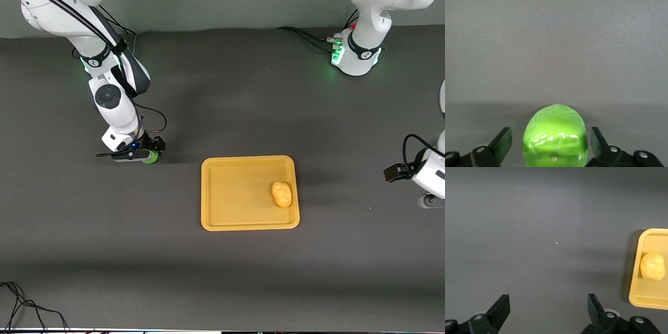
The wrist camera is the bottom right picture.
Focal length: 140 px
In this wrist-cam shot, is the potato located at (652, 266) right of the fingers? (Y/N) Y
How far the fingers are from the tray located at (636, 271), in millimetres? 371
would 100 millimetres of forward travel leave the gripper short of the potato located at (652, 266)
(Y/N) Y
